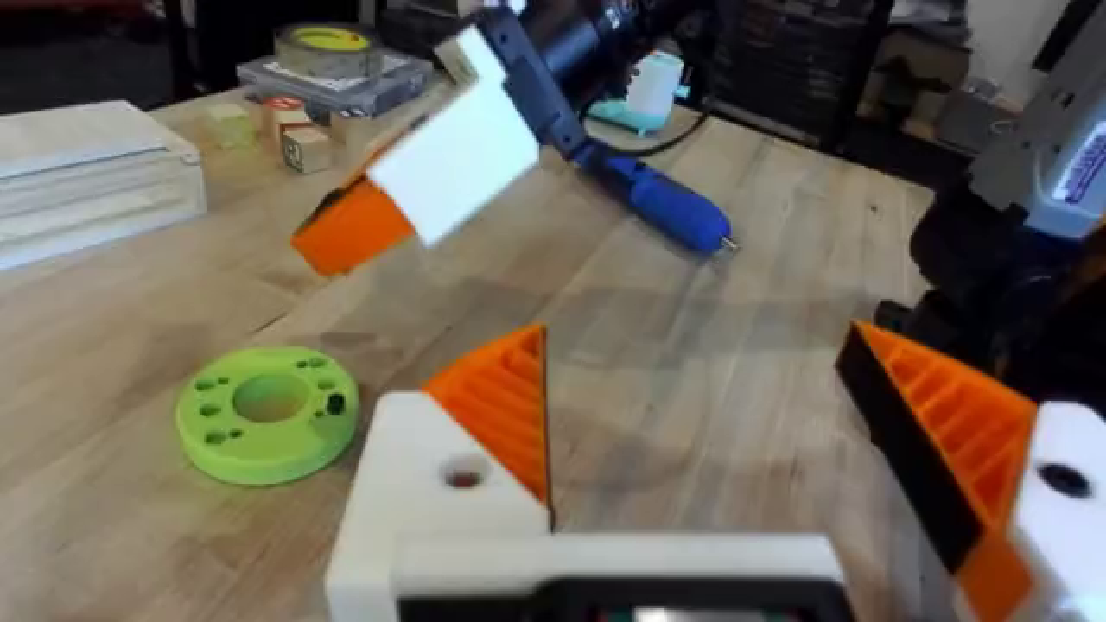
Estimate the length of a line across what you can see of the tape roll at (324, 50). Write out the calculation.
True span ≈ 10.1 cm
Edges: (277, 51), (375, 51)
Span in pixels = 375 − 277 = 98 px
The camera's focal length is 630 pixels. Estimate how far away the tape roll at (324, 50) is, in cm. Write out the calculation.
Distance = focal length × true span ÷ span in pixels = 630 × 10.1 ÷ 98 = 64.9 cm
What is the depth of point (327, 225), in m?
0.27
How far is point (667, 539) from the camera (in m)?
0.11
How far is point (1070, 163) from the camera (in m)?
0.35
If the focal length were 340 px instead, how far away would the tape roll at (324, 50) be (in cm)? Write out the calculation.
Distance = focal length × true span ÷ span in pixels = 340 × 10.1 ÷ 98 = 35.0 cm
